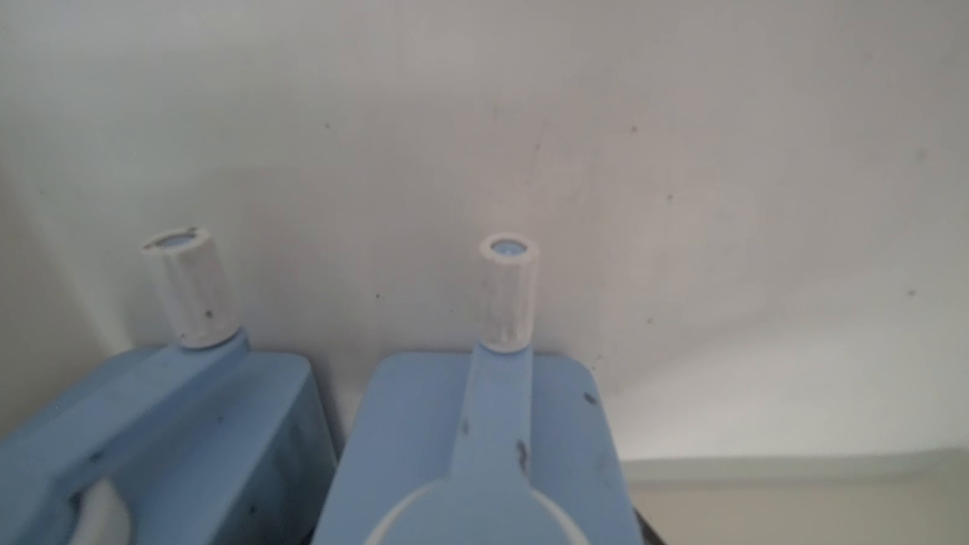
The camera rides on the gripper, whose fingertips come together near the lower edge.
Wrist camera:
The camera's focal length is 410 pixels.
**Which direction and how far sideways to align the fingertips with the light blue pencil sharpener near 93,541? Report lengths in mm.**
left 52 mm

